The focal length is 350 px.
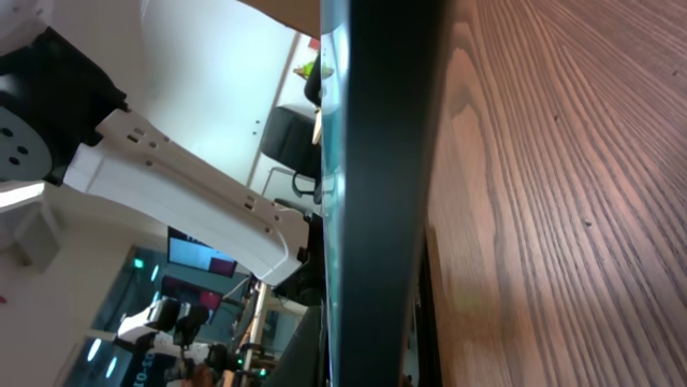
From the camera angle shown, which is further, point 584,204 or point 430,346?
point 430,346

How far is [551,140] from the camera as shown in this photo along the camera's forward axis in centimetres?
29.1

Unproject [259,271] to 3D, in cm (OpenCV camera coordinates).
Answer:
(-7.7, 7.5, 33.1)

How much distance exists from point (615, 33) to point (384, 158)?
0.326 m

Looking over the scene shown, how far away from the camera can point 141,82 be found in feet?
9.769

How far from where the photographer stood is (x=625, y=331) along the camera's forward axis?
0.198m

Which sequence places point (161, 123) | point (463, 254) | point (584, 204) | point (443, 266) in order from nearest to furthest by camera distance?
point (584, 204) → point (463, 254) → point (443, 266) → point (161, 123)

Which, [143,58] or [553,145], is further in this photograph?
[143,58]

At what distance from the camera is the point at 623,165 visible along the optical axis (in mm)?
227

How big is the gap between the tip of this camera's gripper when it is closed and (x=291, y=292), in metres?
0.257

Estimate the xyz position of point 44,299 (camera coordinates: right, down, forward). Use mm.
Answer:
(-2964, 1069, 3456)

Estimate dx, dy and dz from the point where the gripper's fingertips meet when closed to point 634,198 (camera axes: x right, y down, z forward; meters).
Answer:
(0.183, -0.031, 0.119)

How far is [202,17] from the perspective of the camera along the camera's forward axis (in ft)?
8.779

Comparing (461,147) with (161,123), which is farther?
(161,123)

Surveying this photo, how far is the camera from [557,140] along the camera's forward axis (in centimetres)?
28.4

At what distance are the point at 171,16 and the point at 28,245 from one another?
2583 millimetres

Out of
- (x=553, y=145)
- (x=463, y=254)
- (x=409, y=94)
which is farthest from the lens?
(x=463, y=254)

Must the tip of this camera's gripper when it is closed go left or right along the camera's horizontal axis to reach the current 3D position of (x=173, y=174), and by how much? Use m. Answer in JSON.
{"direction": "left", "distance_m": 0.134}

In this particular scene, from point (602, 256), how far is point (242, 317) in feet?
6.631

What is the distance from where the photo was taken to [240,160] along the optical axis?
3378mm

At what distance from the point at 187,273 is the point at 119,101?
6.316ft

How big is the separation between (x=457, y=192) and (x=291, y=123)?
262.6 cm

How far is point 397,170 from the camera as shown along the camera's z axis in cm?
3.9

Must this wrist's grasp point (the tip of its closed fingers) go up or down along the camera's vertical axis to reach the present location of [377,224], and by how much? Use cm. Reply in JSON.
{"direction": "up", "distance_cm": 3.1}

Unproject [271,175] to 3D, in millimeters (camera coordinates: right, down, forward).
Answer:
(-661, -162, 3341)

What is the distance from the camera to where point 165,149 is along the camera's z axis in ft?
0.944

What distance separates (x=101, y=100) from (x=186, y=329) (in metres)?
1.037
